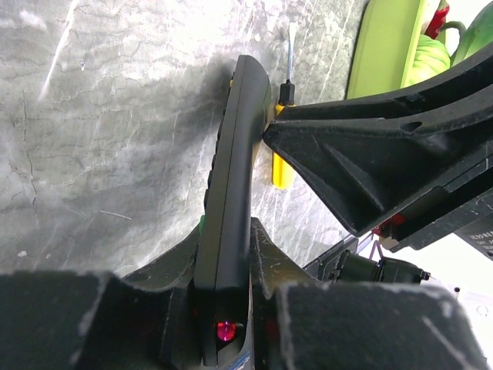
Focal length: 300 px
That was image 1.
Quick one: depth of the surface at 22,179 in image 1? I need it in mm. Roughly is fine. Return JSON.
{"answer_mm": 128}
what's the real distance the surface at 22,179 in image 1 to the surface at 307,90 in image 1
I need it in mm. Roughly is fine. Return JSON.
{"answer_mm": 273}
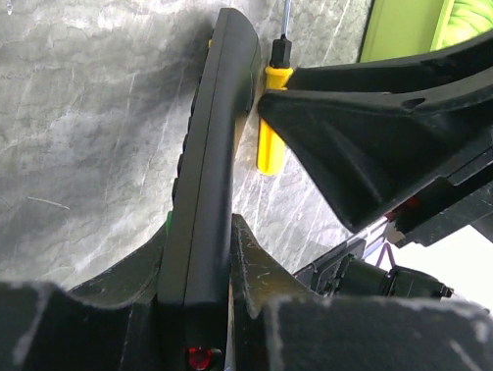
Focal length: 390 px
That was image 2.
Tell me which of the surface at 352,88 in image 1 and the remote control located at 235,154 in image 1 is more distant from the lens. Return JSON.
{"answer": "surface at 352,88 in image 1"}
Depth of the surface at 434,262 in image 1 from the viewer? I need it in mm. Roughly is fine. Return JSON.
{"answer_mm": 729}
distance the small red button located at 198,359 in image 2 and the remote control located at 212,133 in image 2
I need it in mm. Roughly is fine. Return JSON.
{"answer_mm": 62}
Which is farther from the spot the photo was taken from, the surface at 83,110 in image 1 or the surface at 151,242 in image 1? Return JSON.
{"answer": "surface at 151,242 in image 1"}
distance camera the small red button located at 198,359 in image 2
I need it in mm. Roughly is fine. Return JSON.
{"answer_mm": 92}
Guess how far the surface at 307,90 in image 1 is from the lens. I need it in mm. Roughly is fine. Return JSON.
{"answer_mm": 324}
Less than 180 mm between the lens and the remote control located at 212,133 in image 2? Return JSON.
{"answer": true}
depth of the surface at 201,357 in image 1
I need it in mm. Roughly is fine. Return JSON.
{"answer_mm": 85}
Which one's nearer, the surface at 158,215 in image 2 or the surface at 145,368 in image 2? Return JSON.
{"answer": "surface at 145,368 in image 2"}
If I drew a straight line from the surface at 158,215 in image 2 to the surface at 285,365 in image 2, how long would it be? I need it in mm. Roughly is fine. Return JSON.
{"answer_mm": 200}
